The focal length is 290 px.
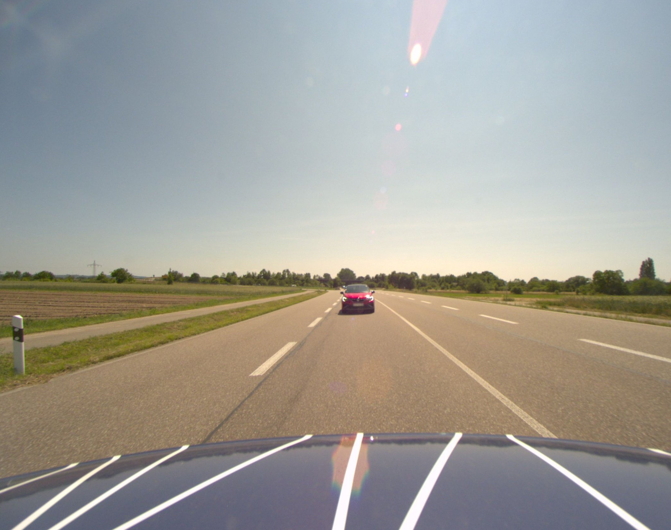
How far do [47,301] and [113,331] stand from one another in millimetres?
27724

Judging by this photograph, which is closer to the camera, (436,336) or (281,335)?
(436,336)

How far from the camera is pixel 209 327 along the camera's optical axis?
13.6m

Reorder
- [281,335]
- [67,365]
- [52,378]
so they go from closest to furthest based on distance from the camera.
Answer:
[52,378] < [67,365] < [281,335]

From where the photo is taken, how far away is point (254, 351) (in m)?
7.81

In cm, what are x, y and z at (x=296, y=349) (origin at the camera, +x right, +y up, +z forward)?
(-103, -229, 788)

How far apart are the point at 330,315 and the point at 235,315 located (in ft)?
20.5

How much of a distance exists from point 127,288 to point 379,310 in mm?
56888

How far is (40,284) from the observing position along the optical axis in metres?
60.6

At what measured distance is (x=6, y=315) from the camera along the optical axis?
2133 cm

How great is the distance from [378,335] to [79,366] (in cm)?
749

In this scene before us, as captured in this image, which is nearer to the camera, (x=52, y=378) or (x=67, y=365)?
(x=52, y=378)

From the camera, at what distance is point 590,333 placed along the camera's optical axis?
26.1 ft

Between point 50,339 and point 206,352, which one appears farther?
point 50,339

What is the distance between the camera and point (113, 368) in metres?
6.79

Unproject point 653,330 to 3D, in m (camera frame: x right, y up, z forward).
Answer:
(9.87, -2.01, 8.04)

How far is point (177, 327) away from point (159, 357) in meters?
5.83

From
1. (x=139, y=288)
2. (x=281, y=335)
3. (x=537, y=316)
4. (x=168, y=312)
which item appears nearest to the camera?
(x=281, y=335)

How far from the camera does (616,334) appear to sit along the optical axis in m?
7.59

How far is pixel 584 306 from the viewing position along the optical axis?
23.2 meters

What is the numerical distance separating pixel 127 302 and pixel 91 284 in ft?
140

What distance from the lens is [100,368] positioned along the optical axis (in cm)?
674

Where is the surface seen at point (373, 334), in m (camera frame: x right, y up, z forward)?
(1.29, -2.34, 9.46)
